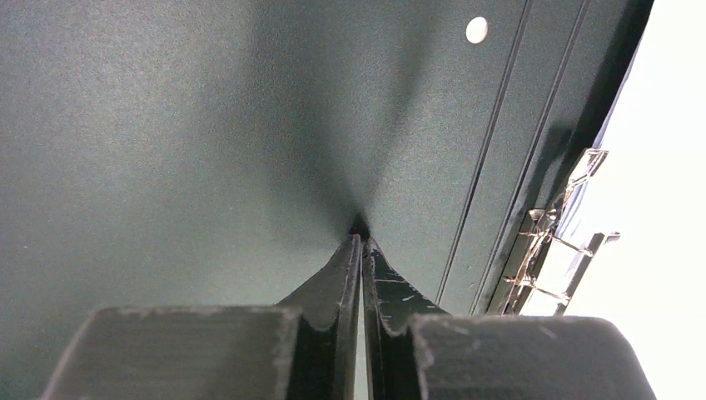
**Question:** Depth estimate for the surface at x=125, y=147, please. I need it in metres. A rough figure will do. Tell me briefly.
**Answer:** Maybe 0.12 metres.

**Question:** What is the depth value of the surface at x=643, y=317 (metres)? A rough figure will do. Tell me briefly.
**Answer:** Its depth is about 0.20 metres.

**Question:** The surface at x=80, y=172 to the surface at x=235, y=62, how far (metres)? A rough figure will do. Tell me briefly.
**Answer:** They're about 0.07 metres apart.

**Question:** Which is the far one, the surface at x=674, y=223 or the surface at x=239, y=102? Tell me briefly.
**Answer:** The farther one is the surface at x=674, y=223.

**Question:** How far from the camera would you say the surface at x=63, y=178 is (metres)? A rough figure will do. Tell me briefly.
**Answer:** Close to 0.13 metres.

